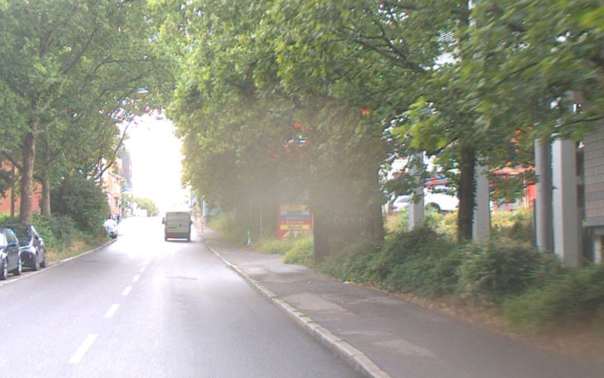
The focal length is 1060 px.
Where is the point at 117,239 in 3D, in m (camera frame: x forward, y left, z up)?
(77.27, 13.60, -3.55)

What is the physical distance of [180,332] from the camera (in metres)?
15.4

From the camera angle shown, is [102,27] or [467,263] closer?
[467,263]

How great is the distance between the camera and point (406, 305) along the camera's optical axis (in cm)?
1898

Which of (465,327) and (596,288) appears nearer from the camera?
(596,288)

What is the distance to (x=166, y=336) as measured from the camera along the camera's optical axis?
14930 millimetres

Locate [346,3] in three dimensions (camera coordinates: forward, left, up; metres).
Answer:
(18.25, -0.74, 2.99)

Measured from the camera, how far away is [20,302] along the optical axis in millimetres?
20846

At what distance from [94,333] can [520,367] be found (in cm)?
640

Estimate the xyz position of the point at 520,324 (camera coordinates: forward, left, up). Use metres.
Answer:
(14.36, -2.90, -1.72)

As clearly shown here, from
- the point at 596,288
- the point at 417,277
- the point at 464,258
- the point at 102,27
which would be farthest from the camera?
the point at 102,27

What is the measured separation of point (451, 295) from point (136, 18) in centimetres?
2682

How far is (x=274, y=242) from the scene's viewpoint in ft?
180

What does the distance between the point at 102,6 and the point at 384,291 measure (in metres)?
23.9

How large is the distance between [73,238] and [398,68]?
29.6 meters

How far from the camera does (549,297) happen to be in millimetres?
13585

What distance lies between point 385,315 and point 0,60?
2509 cm

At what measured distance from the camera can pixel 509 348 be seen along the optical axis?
1267 cm

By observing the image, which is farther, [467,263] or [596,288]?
[467,263]

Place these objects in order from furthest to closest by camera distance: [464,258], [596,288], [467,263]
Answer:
[464,258] > [467,263] > [596,288]

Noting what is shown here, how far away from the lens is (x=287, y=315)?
18.7 meters

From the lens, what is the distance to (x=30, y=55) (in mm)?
39321

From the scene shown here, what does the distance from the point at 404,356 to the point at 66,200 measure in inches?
1984
